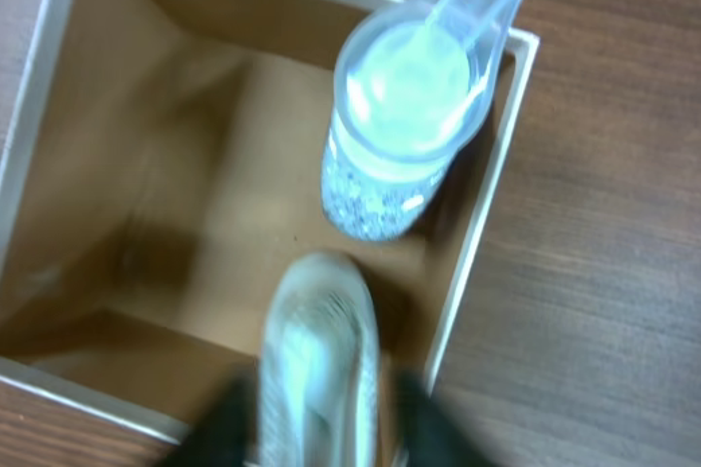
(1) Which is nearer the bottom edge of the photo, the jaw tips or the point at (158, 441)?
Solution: The point at (158, 441) is closer to the bottom edge than the jaw tips.
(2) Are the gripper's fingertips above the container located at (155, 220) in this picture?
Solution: No.
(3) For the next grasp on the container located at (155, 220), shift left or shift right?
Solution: To reach the container located at (155, 220), the hand has to go left.
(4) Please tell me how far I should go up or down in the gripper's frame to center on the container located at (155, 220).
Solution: The TCP, moving up or down in the gripper frame to center on the container located at (155, 220), needs to go 4 centimetres down.
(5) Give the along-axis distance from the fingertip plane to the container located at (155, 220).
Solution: The gripper's remaining advance to be level with the container located at (155, 220) is 17 centimetres.
